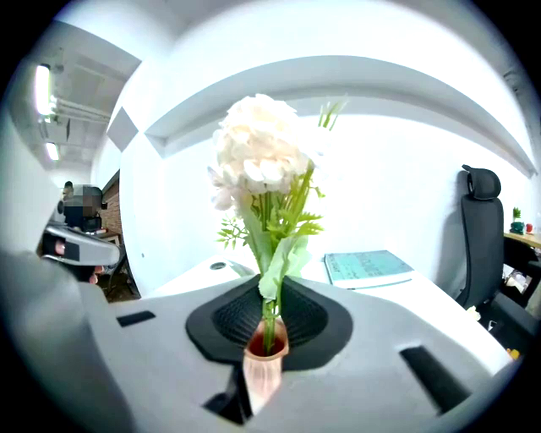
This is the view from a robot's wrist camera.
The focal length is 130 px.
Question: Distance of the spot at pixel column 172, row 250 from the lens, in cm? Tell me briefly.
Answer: About 68.9 cm from the camera.

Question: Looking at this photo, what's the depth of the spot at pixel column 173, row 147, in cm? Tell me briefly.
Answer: Maybe 62.2 cm.

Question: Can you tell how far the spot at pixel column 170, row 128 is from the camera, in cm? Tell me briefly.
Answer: Somewhere near 55.2 cm.

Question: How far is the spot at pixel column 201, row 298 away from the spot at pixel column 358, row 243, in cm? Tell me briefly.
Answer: Roughly 51.4 cm in a straight line.

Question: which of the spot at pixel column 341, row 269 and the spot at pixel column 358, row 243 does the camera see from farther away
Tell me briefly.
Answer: Farther: the spot at pixel column 358, row 243

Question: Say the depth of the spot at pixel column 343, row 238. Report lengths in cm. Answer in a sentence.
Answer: It's roughly 43.0 cm from the lens.

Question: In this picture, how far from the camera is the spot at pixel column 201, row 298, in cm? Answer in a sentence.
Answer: I'd estimate 6.3 cm.

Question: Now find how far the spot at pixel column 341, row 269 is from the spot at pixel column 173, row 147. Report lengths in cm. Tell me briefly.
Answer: Somewhere around 103.4 cm.

